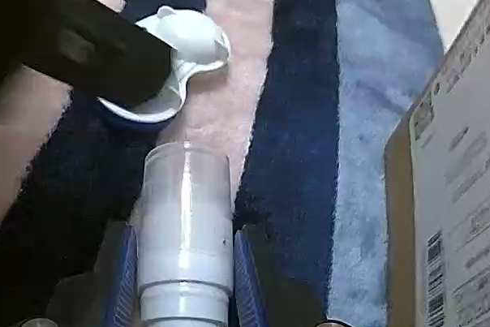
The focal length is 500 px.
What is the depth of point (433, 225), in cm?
12.6
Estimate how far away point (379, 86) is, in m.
0.207
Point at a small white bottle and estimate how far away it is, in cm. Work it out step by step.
Pixel: (184, 256)
Opposite edges: (135, 266), (233, 261)
Apparent size = √((233 - 135)² + (266 - 261)²) = 98 px
Physical size ≈ 2.2 cm
Distance from the camera = focal length × physical size / apparent size = 500 × 2.2 / 98 = 11.2 cm
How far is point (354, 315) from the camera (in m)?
0.135
